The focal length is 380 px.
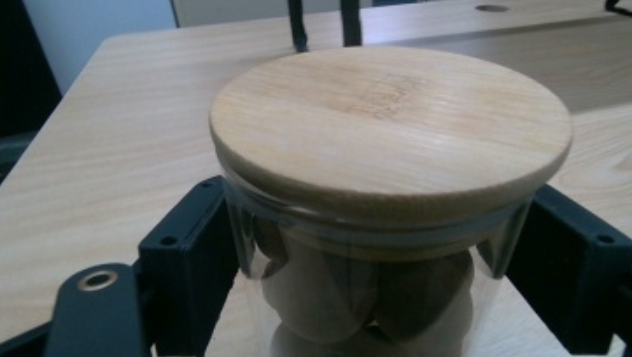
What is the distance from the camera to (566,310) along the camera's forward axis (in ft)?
0.238

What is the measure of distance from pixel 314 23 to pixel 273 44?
92 millimetres

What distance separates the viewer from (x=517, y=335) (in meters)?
0.143

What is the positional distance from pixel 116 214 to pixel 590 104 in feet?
1.153

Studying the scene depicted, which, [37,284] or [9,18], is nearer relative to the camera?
[37,284]

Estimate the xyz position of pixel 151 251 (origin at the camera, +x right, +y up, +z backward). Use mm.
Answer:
(-29, -13, -68)

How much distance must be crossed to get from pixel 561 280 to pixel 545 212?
0.54 inches

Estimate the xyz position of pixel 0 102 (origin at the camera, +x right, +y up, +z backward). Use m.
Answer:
(-1.023, 0.248, -1.254)

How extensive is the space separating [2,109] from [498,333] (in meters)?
1.599

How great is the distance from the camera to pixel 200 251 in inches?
2.84

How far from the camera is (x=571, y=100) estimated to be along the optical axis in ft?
0.999

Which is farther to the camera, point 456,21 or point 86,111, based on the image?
point 456,21

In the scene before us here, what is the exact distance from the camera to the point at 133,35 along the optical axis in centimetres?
54.5

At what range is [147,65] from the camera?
426 millimetres

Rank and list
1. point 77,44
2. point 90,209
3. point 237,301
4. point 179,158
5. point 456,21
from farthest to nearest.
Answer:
point 77,44
point 456,21
point 179,158
point 90,209
point 237,301

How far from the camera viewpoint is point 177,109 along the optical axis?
12.77 inches

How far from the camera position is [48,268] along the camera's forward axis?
0.183 meters
